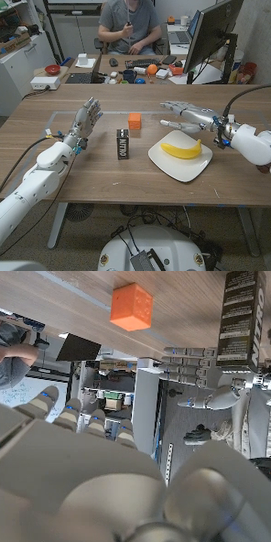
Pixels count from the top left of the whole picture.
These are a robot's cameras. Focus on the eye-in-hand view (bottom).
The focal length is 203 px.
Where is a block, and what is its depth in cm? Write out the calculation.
Location: (131, 307)
Endpoints: (111, 305), (152, 308)
Size in pixels = √((152 - 111)² + (308 - 305)²) = 41 px
Physical size ≈ 7.4 cm
Distance from the camera = focal length × physical size / size in pixels = 203 × 7.4 / 41 = 36.6 cm
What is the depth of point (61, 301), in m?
0.437
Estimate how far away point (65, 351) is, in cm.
101.5
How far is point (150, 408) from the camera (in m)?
2.258
